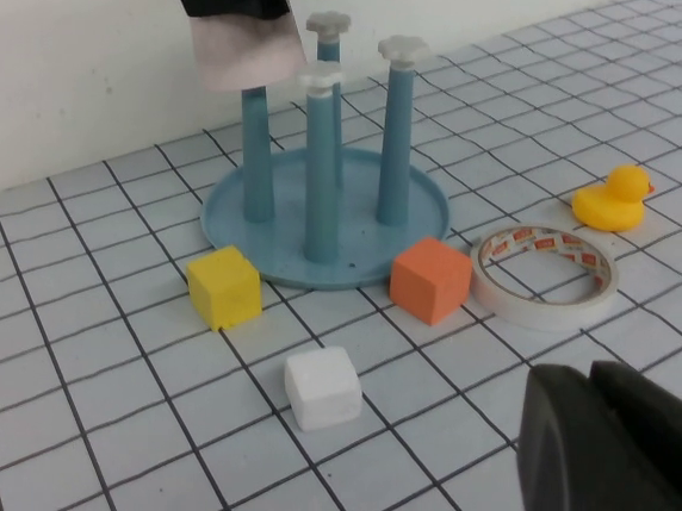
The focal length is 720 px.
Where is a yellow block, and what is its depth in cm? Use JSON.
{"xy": [224, 284], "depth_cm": 44.2}
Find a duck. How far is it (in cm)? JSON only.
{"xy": [608, 206], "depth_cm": 53.6}
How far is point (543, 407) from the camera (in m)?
0.103
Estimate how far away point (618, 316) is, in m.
0.463
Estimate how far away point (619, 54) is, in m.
0.835
